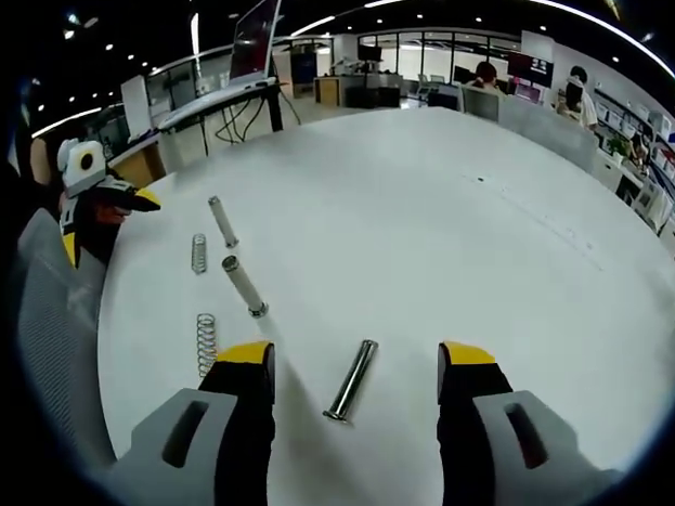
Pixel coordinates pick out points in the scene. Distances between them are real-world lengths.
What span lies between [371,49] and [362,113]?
16.018ft

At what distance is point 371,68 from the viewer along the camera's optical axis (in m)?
3.79

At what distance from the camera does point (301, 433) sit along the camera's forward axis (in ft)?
0.35

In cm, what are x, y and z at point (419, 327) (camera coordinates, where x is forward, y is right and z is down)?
(15.2, 5.9, 5.5)

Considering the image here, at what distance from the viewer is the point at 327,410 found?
11.7 centimetres

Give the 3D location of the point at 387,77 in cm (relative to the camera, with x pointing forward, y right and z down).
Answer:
(375.7, 101.9, -373.5)

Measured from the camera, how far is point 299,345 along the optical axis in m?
0.15

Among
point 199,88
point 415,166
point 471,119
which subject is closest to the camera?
point 415,166

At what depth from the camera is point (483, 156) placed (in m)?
0.39

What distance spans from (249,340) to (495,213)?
1.006ft

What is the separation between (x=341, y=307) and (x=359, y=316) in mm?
16

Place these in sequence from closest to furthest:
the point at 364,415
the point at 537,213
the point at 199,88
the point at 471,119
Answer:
the point at 364,415 → the point at 537,213 → the point at 471,119 → the point at 199,88

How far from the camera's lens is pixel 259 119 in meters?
2.92

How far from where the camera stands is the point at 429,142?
17.05 inches

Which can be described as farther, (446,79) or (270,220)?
(446,79)

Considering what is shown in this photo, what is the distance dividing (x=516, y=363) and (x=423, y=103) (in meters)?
4.86

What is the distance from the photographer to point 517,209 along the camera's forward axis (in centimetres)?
24.8

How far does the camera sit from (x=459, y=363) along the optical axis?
0.249 feet

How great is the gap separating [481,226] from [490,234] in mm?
14

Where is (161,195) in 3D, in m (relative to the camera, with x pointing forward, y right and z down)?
(0.363, -0.366, -0.114)

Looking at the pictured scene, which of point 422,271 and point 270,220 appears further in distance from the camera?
point 270,220

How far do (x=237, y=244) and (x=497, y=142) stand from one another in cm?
68.2

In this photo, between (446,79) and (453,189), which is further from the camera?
(446,79)
